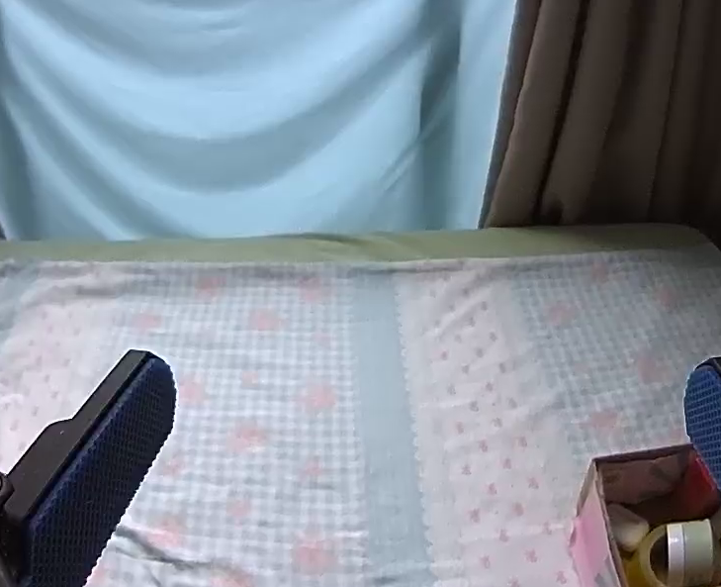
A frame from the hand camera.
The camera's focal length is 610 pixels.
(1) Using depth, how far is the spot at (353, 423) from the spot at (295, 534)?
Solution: approximately 16.7 centimetres
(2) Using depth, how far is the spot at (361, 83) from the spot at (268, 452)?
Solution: approximately 71.0 centimetres
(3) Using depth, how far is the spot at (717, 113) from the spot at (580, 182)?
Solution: approximately 29.9 centimetres
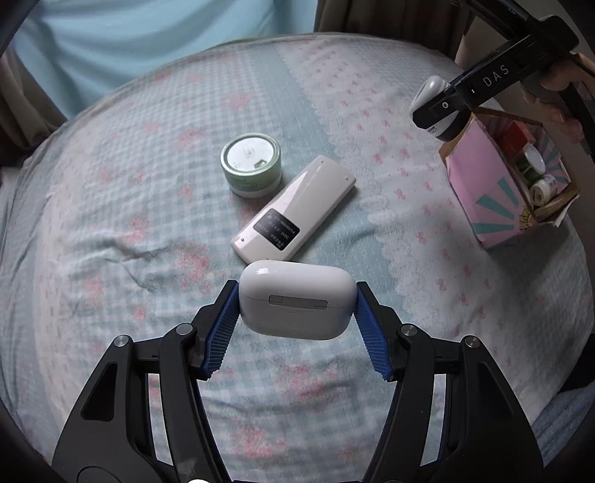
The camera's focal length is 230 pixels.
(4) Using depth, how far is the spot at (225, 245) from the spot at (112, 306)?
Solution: approximately 17.3 centimetres
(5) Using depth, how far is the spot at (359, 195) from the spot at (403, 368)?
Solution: approximately 23.0 centimetres
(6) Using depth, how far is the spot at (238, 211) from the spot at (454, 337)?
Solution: approximately 29.0 centimetres
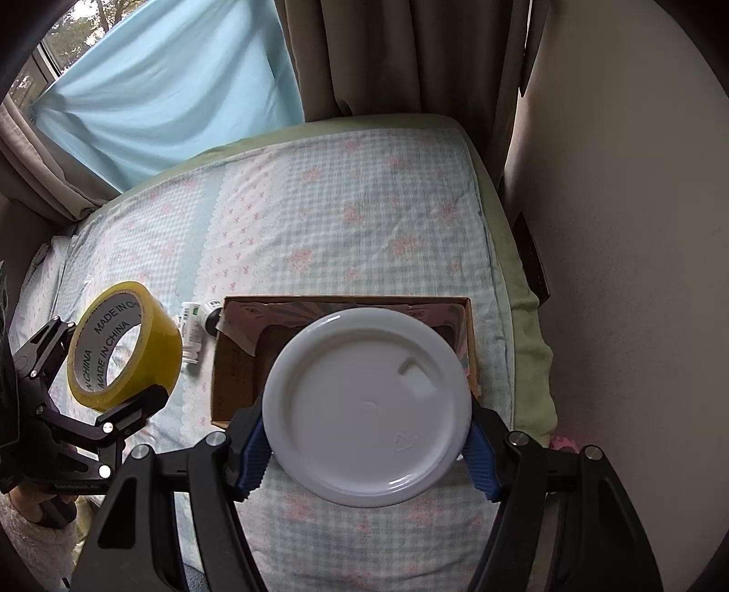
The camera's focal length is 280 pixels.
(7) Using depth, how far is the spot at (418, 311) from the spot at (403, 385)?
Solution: approximately 26.0 centimetres
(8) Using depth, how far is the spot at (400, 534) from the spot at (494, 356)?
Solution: approximately 29.1 centimetres
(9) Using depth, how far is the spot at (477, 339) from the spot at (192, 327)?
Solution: approximately 46.5 centimetres
